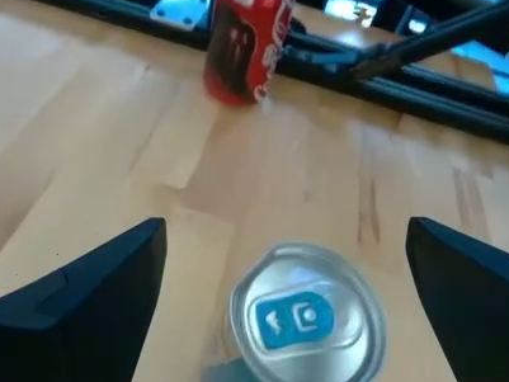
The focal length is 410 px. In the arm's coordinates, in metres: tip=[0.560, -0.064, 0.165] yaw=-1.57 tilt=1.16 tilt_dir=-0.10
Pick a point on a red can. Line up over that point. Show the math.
Red can: at (254, 1)
Spot straight below the gripper: below the image
Offset right in the image ≈ 0.006 m
Offset up in the image ≈ 0.250 m
Image right, in the arm's axes = (cos(yaw), sin(yaw)) = (cos(-1.57), sin(-1.57)) = (0.001, -1.000)
Image up, in the arm's axes = (-sin(yaw), cos(yaw)) = (1.000, 0.001)
Move = offset right × image right + offset up × image up = 0.006 × (0.001, -1.000) + 0.250 × (1.000, 0.001) = (0.250, -0.006) m
Target = tip + move = (0.560, -0.064) + (0.250, -0.006) = (0.810, -0.070) m
Length of the move = √(0.250² + (-0.006)²) = 0.250 m
Lined up before moving (within 0.02 m)? 0.250 ≥ 0.02, so no
